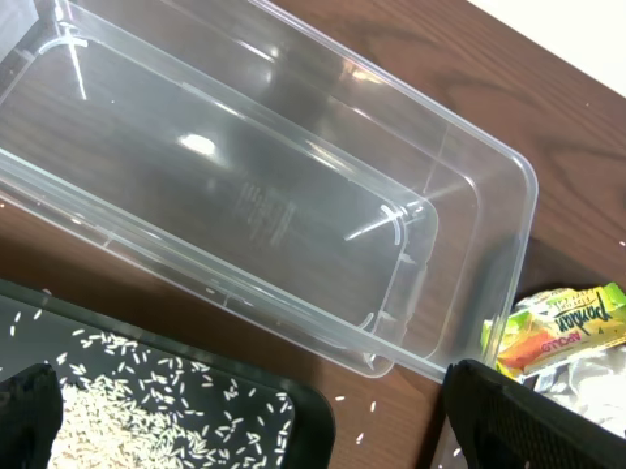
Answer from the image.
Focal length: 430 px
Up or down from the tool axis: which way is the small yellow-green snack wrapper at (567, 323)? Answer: down
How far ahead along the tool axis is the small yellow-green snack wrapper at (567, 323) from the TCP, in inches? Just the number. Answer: 7.4
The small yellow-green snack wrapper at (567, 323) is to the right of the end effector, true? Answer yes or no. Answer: Yes
